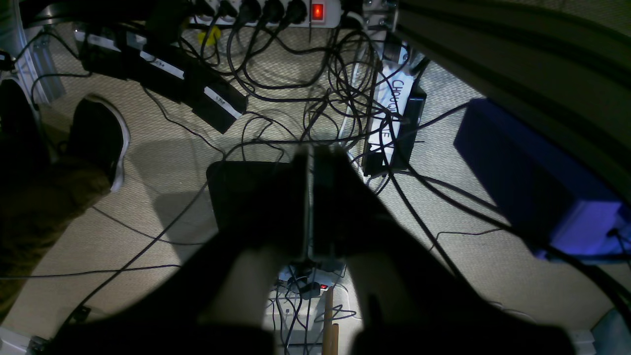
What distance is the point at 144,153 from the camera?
752mm

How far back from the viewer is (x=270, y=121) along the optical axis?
666 mm

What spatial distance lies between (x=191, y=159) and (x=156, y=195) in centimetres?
19.8

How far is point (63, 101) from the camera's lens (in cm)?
67.3

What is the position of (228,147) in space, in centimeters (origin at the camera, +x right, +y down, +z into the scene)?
(-24.6, -8.7, 71.6)

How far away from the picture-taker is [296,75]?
60.1 centimetres

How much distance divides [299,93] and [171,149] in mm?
401

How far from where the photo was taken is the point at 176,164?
0.767 m

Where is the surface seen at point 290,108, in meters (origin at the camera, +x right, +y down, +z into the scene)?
(-0.073, -0.173, 0.645)

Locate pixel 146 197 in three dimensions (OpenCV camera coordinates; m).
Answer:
(-0.548, 0.056, 0.838)

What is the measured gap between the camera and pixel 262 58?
23.13 inches

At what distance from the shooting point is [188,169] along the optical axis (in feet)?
2.533

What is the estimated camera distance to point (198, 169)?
2.526 ft

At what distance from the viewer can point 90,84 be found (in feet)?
2.130
